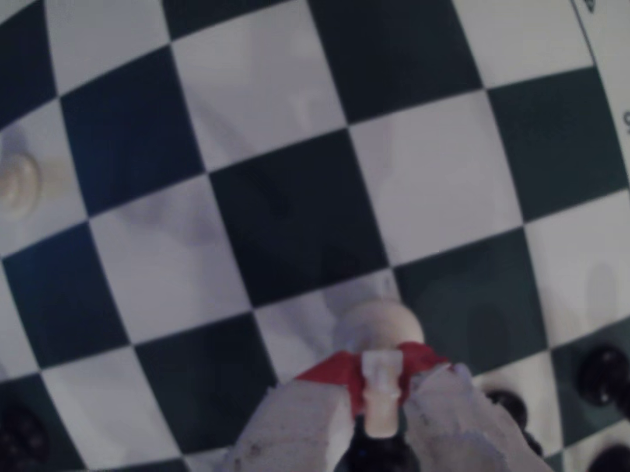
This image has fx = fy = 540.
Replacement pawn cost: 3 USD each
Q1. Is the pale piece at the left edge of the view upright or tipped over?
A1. It's standing upright.

Q2. Out of the point near (381, 395) and pixel (32, 297), which is closer in? Answer in a sentence.
A2. Measured from the camera, the closer of the point near (381, 395) and pixel (32, 297) is the point near (381, 395).

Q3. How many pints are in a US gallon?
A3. 8 pints

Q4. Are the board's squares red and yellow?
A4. No, they're dark and white.

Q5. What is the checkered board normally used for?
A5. playing chess

Q6. What's the range from the camera to pixel (376, 339)? Answer in a sentence.
A6. As far as I can tell, pixel (376, 339) is 11.8 centimeters from the camera.

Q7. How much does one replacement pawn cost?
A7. A replacement pawn costs 3 USD.

